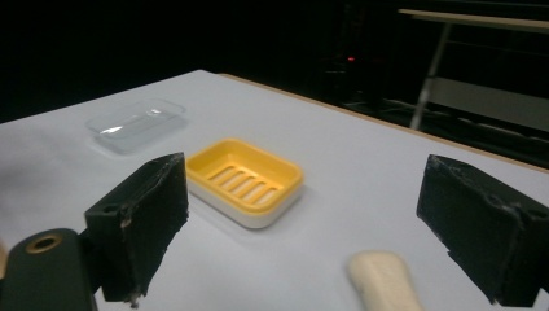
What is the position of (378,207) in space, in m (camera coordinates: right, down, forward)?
(0.124, 0.062, 0.332)

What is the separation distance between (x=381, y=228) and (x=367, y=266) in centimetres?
8.5

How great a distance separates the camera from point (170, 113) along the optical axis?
52.4 cm

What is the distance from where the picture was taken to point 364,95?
200.1 centimetres

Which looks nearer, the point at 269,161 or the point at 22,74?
the point at 269,161

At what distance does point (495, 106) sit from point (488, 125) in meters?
0.398

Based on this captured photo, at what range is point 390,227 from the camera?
0.307 meters

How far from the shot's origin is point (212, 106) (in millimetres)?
557

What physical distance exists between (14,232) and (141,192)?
0.324 m

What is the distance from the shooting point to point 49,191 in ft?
1.108

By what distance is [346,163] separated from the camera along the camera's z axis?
40.7 cm

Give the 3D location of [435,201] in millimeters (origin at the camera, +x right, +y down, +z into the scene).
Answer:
(48, 14, 82)

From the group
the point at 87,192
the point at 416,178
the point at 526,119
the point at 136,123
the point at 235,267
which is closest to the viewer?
the point at 235,267

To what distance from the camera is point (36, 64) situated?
693 mm

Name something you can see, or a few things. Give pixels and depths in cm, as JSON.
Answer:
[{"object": "soap", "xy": [386, 283], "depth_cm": 21.6}]

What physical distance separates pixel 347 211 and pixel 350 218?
11mm

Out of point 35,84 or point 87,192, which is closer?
point 87,192

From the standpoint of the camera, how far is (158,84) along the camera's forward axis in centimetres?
65.4
